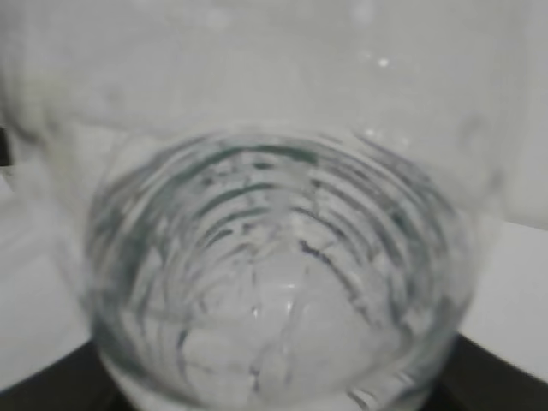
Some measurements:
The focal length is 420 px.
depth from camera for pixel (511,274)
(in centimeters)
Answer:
40.0 cm
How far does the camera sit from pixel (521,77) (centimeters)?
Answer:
40.0 cm
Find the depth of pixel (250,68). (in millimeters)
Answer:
499 mm
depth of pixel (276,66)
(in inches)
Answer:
19.2 in
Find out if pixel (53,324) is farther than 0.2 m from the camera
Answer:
yes
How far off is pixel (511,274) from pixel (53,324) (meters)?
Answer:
0.409 m
